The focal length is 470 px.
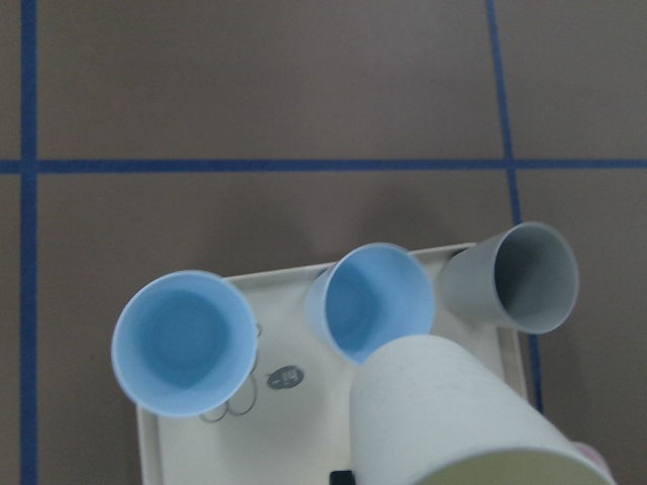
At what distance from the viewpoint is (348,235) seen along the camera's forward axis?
0.388m

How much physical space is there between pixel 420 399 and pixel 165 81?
31.1 cm

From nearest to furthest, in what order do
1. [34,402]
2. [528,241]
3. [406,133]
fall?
[34,402] < [528,241] < [406,133]

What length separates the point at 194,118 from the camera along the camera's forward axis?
0.363m

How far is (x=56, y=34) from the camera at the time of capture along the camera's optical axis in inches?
13.41

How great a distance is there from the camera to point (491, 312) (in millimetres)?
334

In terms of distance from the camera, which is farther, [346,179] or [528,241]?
[346,179]

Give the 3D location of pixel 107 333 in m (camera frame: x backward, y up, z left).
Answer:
(-0.324, -0.061, 0.149)

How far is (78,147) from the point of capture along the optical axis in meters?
0.335

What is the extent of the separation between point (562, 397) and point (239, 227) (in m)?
0.330

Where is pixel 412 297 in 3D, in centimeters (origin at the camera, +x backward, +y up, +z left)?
(-32.4, -3.6, -6.1)

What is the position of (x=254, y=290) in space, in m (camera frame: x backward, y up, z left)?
(-0.356, -0.034, 0.053)

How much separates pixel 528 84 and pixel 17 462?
52.8 centimetres

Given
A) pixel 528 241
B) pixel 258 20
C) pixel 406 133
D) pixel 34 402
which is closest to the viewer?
pixel 34 402

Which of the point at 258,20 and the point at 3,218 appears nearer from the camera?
the point at 3,218

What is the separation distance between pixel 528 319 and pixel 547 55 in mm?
292

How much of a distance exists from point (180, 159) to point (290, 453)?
23.5 cm

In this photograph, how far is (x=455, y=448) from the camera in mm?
127

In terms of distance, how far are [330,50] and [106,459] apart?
0.359 m

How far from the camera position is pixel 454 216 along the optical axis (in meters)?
0.421

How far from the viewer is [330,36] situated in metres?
0.409

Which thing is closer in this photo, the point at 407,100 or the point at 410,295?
the point at 410,295

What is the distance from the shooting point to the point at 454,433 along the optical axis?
13.4 cm
